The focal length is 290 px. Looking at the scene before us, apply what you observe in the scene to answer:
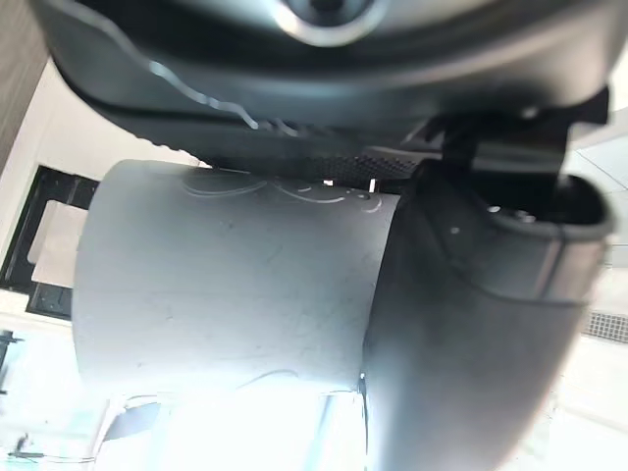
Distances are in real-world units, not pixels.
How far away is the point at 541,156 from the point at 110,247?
9.5cm

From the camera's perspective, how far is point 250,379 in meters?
0.08

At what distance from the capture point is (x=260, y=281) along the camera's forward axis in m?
0.08

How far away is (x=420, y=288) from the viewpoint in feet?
0.18

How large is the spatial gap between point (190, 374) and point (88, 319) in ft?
0.09

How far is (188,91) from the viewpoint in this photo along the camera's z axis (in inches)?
1.88

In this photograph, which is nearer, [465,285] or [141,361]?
[465,285]

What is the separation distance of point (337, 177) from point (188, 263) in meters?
0.05

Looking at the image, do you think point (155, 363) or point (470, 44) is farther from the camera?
point (155, 363)

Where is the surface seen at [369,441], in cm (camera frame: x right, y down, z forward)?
(1.1, 4.8, 7.5)

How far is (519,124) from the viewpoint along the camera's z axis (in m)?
0.05

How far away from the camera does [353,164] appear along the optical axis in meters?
0.07

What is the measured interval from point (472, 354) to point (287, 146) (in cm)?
5.5

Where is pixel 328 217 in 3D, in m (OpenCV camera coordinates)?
(0.000, -0.010, 0.083)

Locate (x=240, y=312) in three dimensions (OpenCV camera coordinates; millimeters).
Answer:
(-23, 16, 77)

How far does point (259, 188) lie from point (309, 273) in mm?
28

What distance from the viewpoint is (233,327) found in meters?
0.08

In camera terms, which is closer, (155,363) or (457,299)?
(457,299)

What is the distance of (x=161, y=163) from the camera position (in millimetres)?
84

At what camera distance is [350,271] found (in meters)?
0.08
